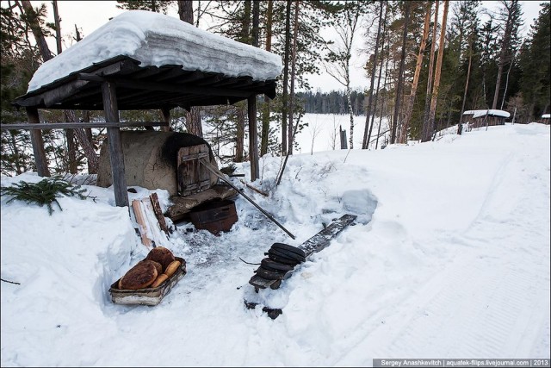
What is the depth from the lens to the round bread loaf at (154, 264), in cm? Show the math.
Opposite edges: (141, 260), (162, 273)
True span across the line of sight: about 32.0 cm
Span in the image = sqrt((162 - 141)^2 + (273 - 260)^2) = 25 px
Focal length: about 260 px
Distance = focal length * true span / span in the image = 260 * 32.0 / 25 = 332.8 cm
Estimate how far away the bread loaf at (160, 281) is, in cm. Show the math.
Opposite edges: (150, 287), (166, 274)
True span across the line of sight: about 25.1 cm
Span in the image = sqrt((166 - 150)^2 + (287 - 274)^2) = 21 px
Distance = focal length * true span / span in the image = 260 * 25.1 / 21 = 310.8 cm
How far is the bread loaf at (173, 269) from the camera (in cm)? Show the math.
Opposite edges: (178, 260), (166, 275)
True span across the line of sight: about 26.0 cm
Span in the image = sqrt((178 - 166)^2 + (275 - 260)^2) = 19 px
Distance = focal length * true span / span in the image = 260 * 26.0 / 19 = 355.8 cm
